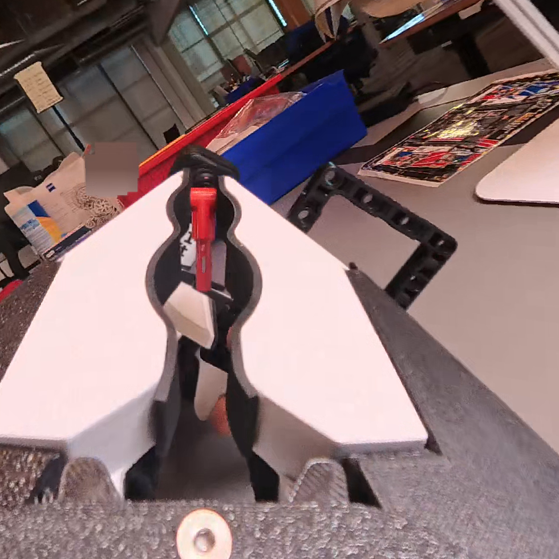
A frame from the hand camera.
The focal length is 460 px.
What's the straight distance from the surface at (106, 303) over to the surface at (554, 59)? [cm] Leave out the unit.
40.0
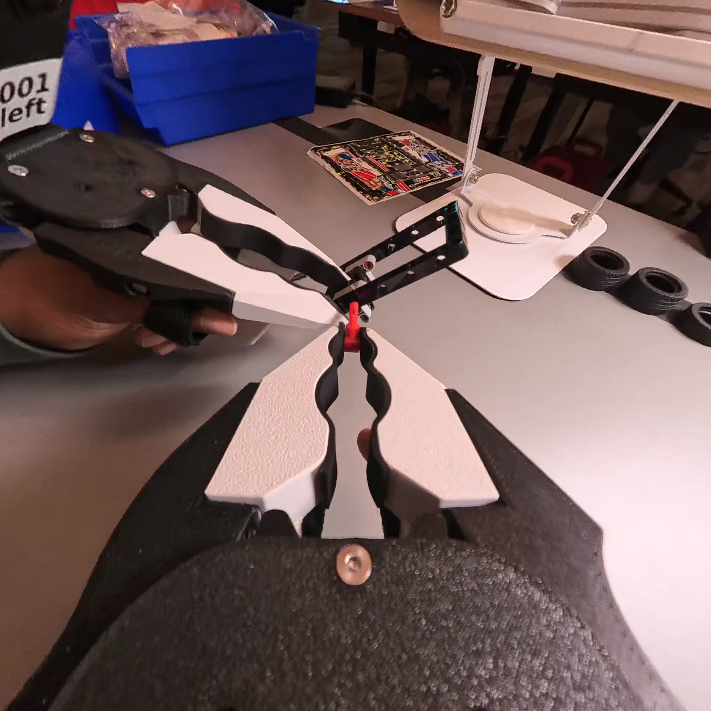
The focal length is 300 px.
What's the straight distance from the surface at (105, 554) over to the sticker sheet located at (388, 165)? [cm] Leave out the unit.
49.4
